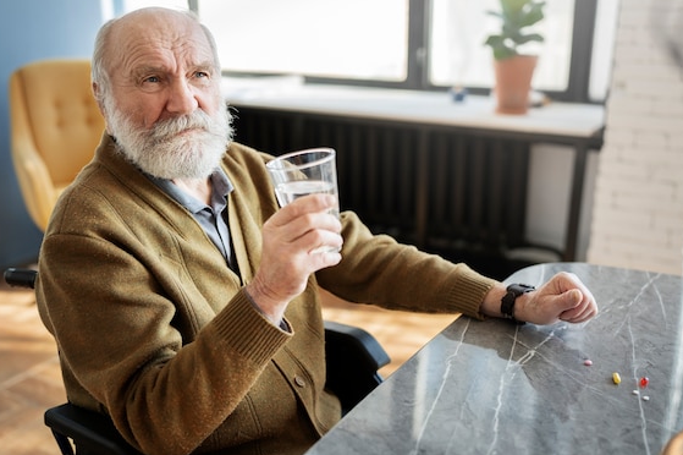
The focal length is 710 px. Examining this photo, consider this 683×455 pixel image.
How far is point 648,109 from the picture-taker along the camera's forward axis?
2815 millimetres

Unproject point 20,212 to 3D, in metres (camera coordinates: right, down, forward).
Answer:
(-1.75, -0.08, 3.85)

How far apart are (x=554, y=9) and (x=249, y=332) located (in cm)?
300

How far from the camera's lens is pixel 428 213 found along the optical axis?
3.79m

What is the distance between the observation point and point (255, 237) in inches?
55.0

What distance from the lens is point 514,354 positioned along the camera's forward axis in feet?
3.71

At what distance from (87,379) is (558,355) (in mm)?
727

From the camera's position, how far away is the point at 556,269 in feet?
4.84

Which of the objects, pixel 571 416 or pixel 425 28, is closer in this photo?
pixel 571 416

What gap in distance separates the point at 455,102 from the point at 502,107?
1.25 ft

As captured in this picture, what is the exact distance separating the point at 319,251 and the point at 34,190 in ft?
8.66

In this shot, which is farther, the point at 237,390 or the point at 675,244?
the point at 675,244

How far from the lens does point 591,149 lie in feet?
11.1

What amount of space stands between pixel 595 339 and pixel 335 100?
278cm

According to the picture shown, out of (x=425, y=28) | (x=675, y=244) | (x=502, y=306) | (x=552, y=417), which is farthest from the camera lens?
(x=425, y=28)

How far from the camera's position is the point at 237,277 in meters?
1.31

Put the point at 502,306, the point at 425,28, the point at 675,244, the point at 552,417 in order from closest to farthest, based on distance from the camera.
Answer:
1. the point at 552,417
2. the point at 502,306
3. the point at 675,244
4. the point at 425,28

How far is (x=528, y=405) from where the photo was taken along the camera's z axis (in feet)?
3.22

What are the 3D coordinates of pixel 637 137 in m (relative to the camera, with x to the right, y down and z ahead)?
(1.18, -0.36, 2.87)

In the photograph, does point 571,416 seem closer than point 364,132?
Yes

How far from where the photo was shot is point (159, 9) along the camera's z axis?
52.4 inches

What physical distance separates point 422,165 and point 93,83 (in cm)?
232

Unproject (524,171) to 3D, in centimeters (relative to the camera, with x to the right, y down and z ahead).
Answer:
(89, -27, 348)
